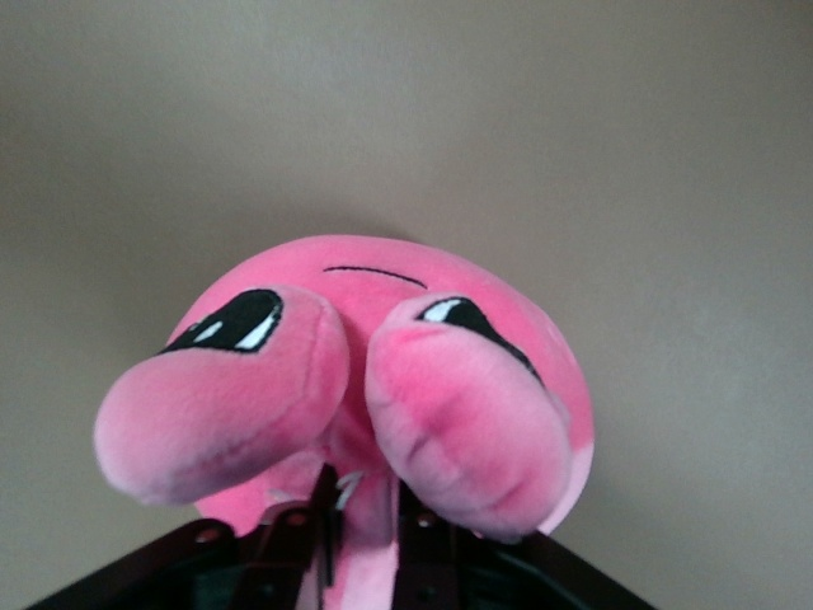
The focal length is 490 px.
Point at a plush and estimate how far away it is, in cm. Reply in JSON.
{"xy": [382, 383], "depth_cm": 12.7}
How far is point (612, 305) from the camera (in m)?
0.274
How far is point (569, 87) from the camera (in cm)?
25.7
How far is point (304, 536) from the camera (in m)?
0.113
